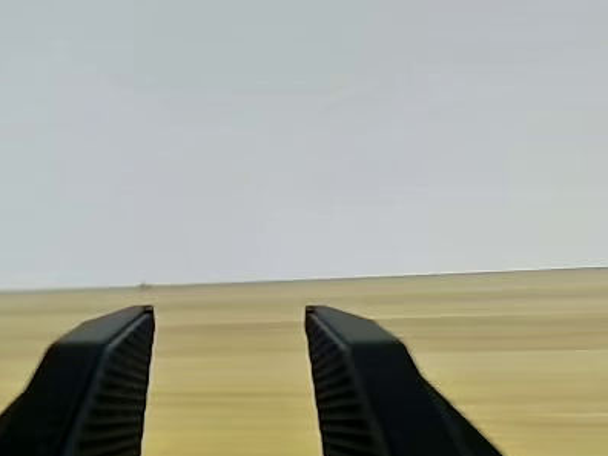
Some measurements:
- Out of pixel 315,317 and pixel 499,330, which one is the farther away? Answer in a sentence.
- It's pixel 499,330.
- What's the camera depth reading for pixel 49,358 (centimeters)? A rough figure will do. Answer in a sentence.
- The depth is 7 cm.
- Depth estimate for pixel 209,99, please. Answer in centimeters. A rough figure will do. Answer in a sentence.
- The depth is 70 cm.
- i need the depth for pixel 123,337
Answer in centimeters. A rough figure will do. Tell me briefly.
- Estimated at 7 cm.
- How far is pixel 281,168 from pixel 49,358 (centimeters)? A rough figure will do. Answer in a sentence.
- It comes to 66 cm.
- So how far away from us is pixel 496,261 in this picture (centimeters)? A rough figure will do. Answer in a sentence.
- Its depth is about 75 cm.
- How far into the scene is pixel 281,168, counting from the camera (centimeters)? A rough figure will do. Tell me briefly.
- 72 cm.
